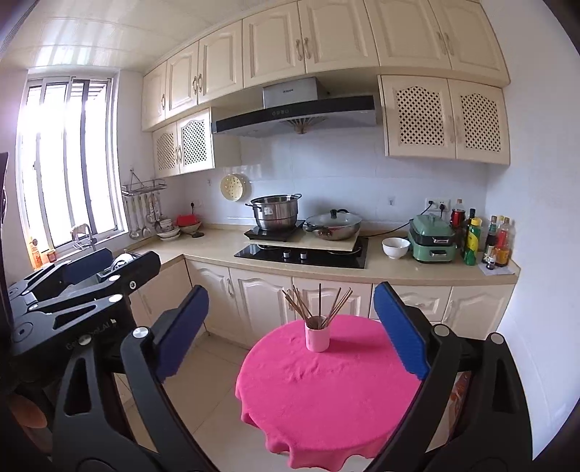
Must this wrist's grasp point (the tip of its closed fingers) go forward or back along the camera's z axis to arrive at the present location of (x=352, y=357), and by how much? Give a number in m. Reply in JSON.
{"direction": "forward", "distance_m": 0.488}

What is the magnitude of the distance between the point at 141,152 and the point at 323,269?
68.32 inches

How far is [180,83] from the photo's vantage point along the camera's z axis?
1.239m

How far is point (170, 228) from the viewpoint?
1.734m

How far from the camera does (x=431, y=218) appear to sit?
1.066 metres

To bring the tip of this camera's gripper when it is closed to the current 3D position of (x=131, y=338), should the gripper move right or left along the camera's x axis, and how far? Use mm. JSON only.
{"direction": "left", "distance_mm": 66}

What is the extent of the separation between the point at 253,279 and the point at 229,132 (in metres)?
0.857

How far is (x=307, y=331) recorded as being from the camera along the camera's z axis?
657 mm

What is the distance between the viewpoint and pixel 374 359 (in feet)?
1.940

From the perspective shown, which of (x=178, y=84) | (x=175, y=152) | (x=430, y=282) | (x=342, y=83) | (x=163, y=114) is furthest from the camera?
(x=175, y=152)

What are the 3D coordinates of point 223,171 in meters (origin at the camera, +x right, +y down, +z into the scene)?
(-0.581, -0.446, 1.809)

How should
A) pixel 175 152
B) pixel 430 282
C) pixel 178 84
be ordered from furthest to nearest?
1. pixel 175 152
2. pixel 178 84
3. pixel 430 282

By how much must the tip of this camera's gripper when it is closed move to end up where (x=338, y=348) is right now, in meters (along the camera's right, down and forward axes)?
(0.159, 0.390, 0.541)

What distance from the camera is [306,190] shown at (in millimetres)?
1588

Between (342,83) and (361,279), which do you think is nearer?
(361,279)

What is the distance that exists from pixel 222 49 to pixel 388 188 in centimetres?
143.1

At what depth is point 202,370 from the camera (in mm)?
1265

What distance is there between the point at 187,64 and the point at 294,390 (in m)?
1.905

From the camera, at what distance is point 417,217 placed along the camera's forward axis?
1152 mm

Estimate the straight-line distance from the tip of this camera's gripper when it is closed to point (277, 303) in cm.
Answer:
117.0

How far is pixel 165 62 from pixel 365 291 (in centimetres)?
214.7

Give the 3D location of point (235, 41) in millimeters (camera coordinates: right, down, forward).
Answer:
(-344, -1132, 1009)

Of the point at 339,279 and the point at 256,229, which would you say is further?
the point at 256,229

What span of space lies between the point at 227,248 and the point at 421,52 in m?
1.643

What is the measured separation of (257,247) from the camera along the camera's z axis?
4.673ft

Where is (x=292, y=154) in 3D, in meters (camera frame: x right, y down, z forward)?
(0.010, -0.497, 1.550)
